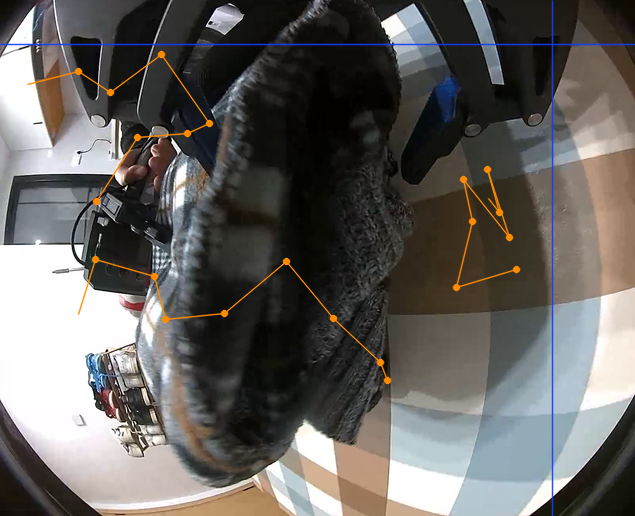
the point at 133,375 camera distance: 84.5 cm
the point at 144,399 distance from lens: 82.2 cm
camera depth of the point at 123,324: 103.5 cm
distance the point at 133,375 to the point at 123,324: 33.8 cm
